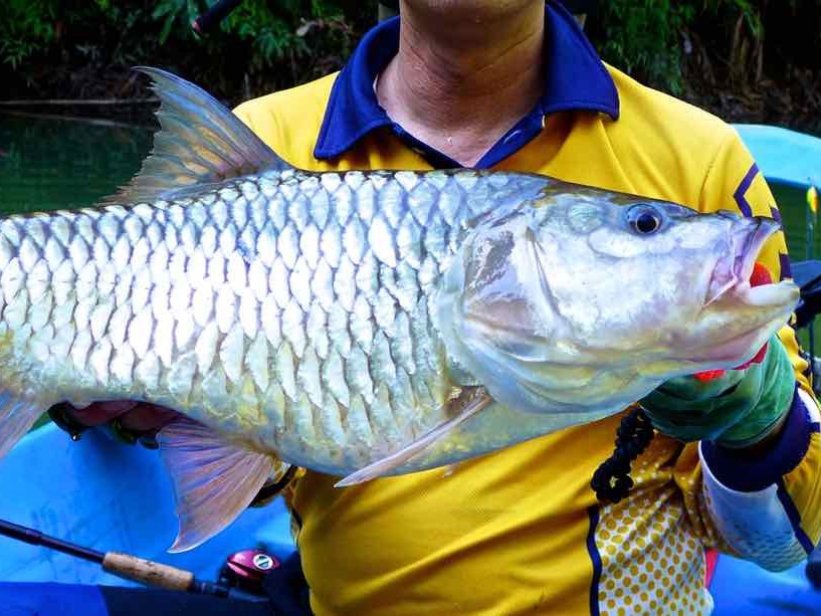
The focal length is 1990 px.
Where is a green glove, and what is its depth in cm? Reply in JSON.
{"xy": [727, 403], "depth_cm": 130.6}
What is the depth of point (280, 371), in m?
1.275
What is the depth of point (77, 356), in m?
1.308
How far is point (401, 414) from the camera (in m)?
1.259
